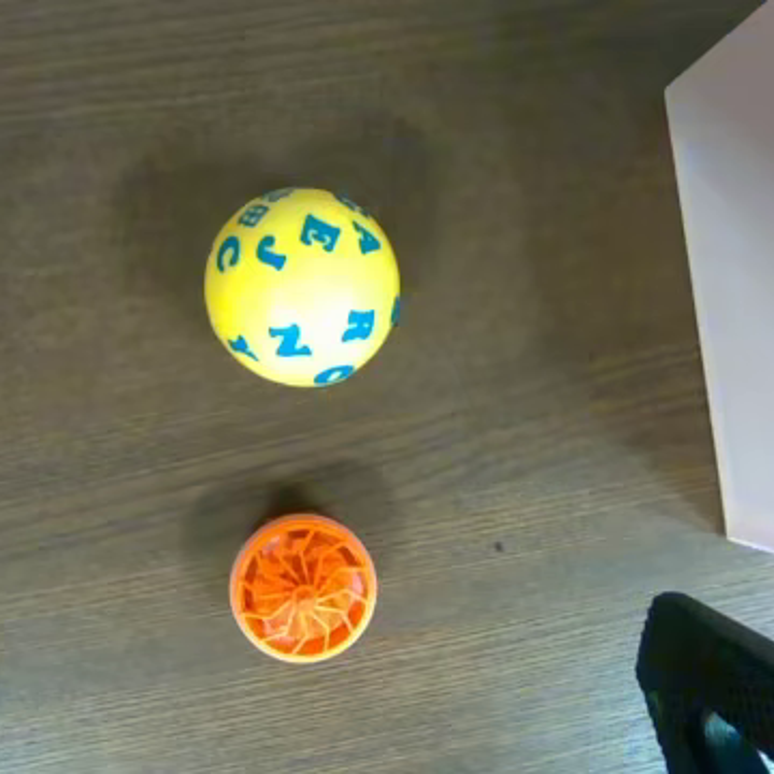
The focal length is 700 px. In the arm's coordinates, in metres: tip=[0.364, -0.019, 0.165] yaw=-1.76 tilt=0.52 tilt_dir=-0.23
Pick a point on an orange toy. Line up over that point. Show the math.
Orange toy: pixel (302, 583)
Where the gripper would land: (303, 511)
Error right in the picture ≈ -0.001 m
Error up in the picture ≈ -0.024 m
Picture right, in the arm's axes = (cos(yaw), sin(yaw)) = (cos(-1.76), sin(-1.76)) = (-0.188, -0.982)
Picture up, in the arm's axes = (-sin(yaw), cos(yaw)) = (0.982, -0.188)
Move = error right · picture right + error up · picture up = -0.001 · (-0.188, -0.982) + (-0.024) · (0.982, -0.188) = (-0.023, 0.005) m
Target = tip + move = (0.364, -0.019) + (-0.023, 0.005) = (0.341, -0.014) m
Distance to move = √((-0.023)² + 0.005²) = 0.024 m
Lined up before the move (within 0.02 m)? 0.024 ≥ 0.02, so no
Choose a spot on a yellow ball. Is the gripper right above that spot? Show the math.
Yellow ball: pixel (302, 276)
Where the gripper would land: (303, 511)
Error right in the picture ≈ -0.002 m
Error up in the picture ≈ 0.075 m
Picture right, in the arm's axes = (cos(yaw), sin(yaw)) = (cos(-1.76), sin(-1.76)) = (-0.188, -0.982)
Picture up, in the arm's axes = (-sin(yaw), cos(yaw)) = (0.982, -0.188)
Move = error right · picture right + error up · picture up = -0.002 · (-0.188, -0.982) + 0.075 · (0.982, -0.188) = (0.074, -0.012) m
Target = tip + move = (0.364, -0.019) + (0.074, -0.012) = (0.438, -0.031) m
Distance to move = √(0.074² + (-0.012)²) = 0.075 m
Lined up (within 0.02 m)? 0.075 ≥ 0.02, so no
